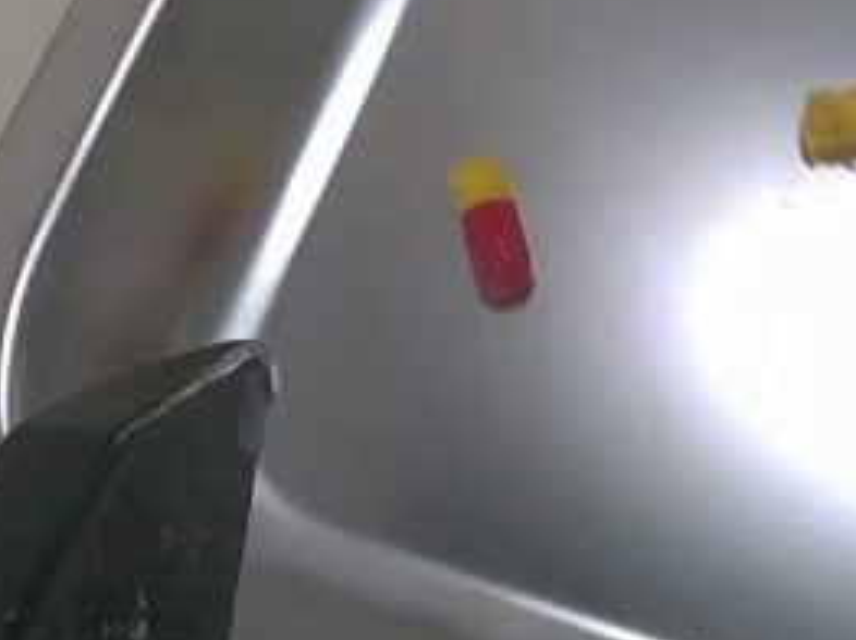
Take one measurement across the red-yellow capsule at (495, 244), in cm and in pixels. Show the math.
Actual size ≈ 2.0 cm
Opposite edges: (474, 161), (513, 309)
Size in the image = √((513 − 474)² + (309 − 161)²) = 153 px
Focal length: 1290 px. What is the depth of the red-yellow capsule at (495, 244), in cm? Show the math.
Distance = focal length × actual size ÷ size in the image = 1290 × 2.0 ÷ 153 = 16.9 cm
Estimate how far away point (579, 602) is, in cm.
14.8
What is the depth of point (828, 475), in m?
0.151
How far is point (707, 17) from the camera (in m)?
0.176
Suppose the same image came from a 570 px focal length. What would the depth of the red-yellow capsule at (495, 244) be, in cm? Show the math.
Distance = focal length × actual size ÷ size in the image = 570 × 2.0 ÷ 153 = 7.5 cm
